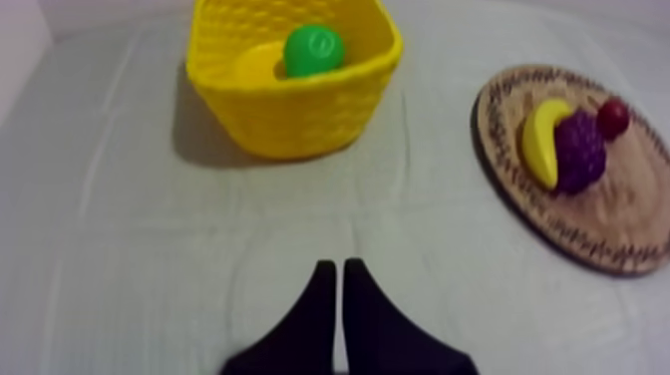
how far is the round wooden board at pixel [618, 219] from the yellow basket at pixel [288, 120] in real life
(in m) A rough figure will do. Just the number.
0.37
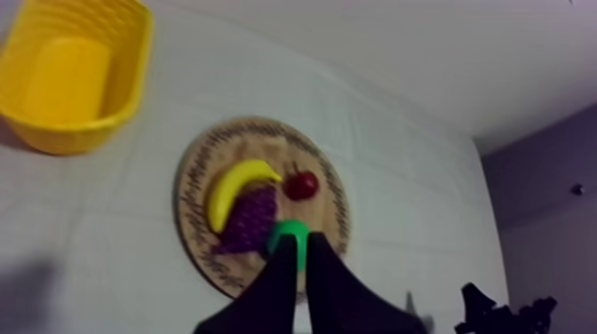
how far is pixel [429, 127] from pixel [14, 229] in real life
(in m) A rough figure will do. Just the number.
1.08
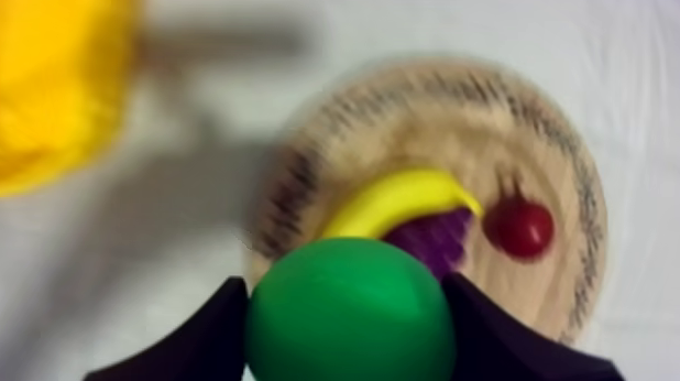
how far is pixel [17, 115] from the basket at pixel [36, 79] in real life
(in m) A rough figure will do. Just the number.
0.04
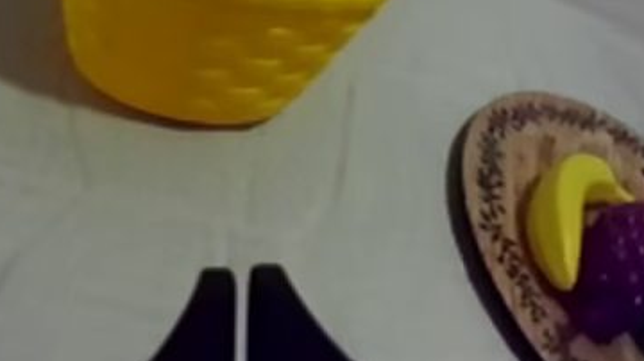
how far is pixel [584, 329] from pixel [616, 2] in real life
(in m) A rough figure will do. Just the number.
0.52
